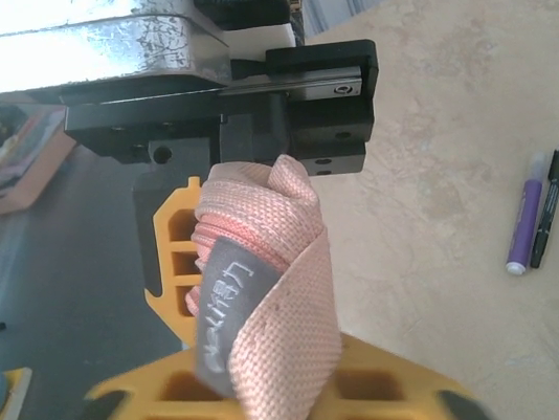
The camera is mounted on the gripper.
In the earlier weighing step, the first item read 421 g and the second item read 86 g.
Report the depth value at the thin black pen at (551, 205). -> The thin black pen at (551, 205) has a depth from the camera of 38.0 cm.
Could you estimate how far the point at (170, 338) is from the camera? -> Looking through the camera, the point at (170, 338) is about 48.8 cm away.
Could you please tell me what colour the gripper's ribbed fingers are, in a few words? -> Yellow-orange
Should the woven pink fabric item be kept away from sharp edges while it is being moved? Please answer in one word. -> Yes
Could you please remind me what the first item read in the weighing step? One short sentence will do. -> The first item read 421 g.
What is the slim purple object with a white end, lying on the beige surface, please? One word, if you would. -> Marker
